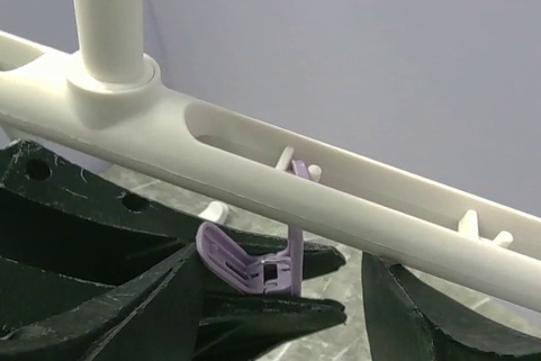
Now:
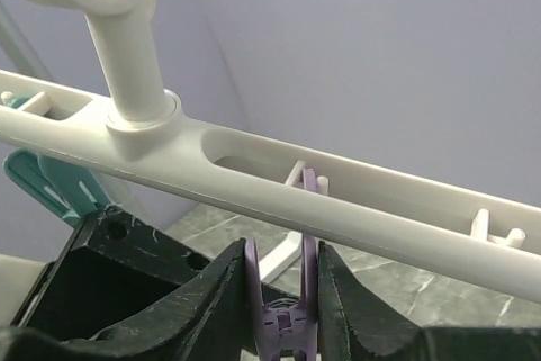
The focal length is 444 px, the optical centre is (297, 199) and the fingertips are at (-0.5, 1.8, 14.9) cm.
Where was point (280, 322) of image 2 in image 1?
[265, 278]
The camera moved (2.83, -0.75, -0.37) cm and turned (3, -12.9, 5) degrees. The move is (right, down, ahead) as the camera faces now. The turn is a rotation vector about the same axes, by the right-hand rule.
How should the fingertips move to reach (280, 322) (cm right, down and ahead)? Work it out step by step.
In image 1: (265, 278)
Lens distortion: small
Corrected for the turn = (265, 278) rotated by (-3, 12.9, -5) degrees = (374, 301)
Shift in x = 374 - 280 = 94 px
Pixels from centre = 374 - 297 = 77 px
Depth = (focal length * move right - pixels from centre * move ahead) / shift = (444 * 2.83 - 77 * (-0.37)) / 94 = (1256.52 - (-28.49)) / 94 = 1285.01 / 94 = 13.7 cm
Right of the camera = (x - centre x) * depth / focal length = (280 - 297) * 13.7 / 444 = -0.5 cm
Down from the camera = (y - centre y) * depth / focal length = (322 - 199) * 13.7 / 444 = 3.8 cm
From the fingertips = (right, down, depth) - fingertips = (-0.5, 3.8, 13.7) - (-0.5, 1.8, 14.9) = (0.0, 2.0, -1.2) cm
If I closed now, would that point be between the fingertips? yes
